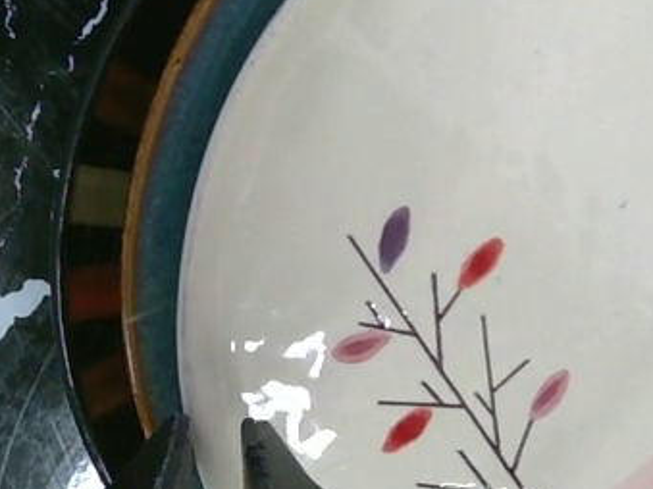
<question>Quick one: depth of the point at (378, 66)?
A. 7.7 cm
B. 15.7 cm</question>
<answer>B</answer>
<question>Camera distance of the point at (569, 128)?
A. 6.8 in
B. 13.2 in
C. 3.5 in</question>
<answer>A</answer>
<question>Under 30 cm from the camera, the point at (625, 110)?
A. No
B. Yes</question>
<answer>B</answer>
